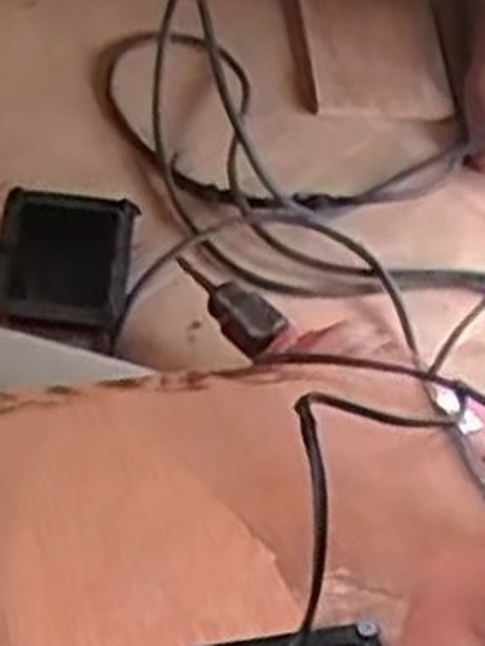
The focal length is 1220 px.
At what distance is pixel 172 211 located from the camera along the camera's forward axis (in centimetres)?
80.5

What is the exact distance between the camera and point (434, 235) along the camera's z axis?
842 mm

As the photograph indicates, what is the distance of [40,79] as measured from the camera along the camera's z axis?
87.6 cm

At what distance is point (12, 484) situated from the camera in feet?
1.609

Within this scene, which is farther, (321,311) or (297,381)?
(321,311)

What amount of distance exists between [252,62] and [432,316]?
0.811ft

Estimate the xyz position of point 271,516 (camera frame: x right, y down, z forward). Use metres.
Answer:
(0.012, 0.080, 0.502)

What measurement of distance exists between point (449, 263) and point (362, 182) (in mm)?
90

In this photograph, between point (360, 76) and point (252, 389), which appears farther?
point (360, 76)

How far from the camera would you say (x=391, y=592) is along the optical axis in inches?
18.92

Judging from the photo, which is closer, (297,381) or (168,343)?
(297,381)

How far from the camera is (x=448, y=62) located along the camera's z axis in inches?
36.19

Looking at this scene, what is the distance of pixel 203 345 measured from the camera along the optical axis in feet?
2.490

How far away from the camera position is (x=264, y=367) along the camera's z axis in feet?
1.858

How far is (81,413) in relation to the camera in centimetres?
52.7

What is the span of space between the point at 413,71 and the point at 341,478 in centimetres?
46.2

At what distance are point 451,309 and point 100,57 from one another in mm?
311

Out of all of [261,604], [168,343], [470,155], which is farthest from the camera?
[470,155]

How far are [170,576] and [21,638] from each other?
66 millimetres

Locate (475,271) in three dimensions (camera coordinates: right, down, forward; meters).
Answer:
(0.152, -0.033, 0.823)

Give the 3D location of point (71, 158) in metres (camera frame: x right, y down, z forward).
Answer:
(-0.117, -0.112, 0.831)

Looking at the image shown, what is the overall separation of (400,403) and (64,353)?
163 mm

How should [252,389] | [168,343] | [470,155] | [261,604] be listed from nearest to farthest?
[261,604]
[252,389]
[168,343]
[470,155]
